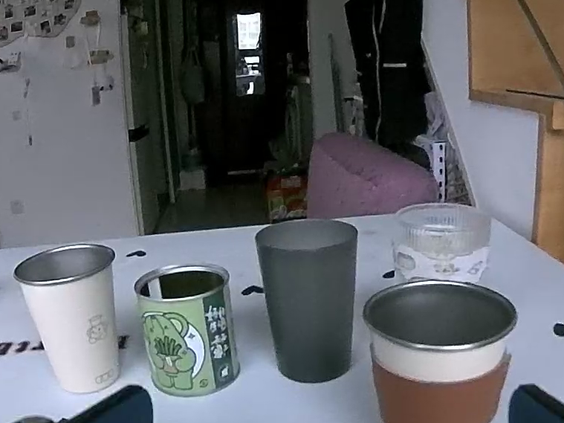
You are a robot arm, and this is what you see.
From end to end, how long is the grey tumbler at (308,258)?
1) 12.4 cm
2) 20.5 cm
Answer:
1
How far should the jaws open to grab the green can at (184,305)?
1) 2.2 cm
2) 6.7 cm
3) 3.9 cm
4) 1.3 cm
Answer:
2
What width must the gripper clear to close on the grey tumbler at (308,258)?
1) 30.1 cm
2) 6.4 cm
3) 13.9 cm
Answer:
2
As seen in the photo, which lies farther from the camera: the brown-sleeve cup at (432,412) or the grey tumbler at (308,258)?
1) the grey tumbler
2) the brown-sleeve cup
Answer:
1
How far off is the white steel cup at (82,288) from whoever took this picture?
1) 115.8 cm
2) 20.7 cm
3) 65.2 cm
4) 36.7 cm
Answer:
4
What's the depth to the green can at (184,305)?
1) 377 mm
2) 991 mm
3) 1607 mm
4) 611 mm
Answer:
1
